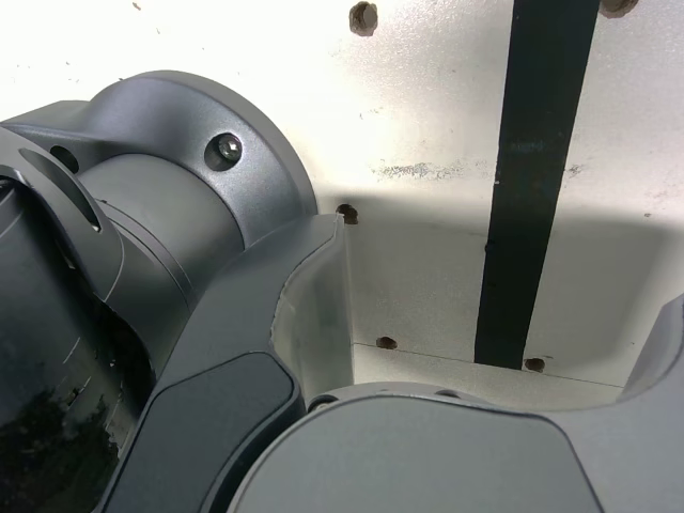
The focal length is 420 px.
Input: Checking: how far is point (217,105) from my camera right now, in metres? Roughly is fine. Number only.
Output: 0.14
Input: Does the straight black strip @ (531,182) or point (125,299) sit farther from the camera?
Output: straight black strip @ (531,182)
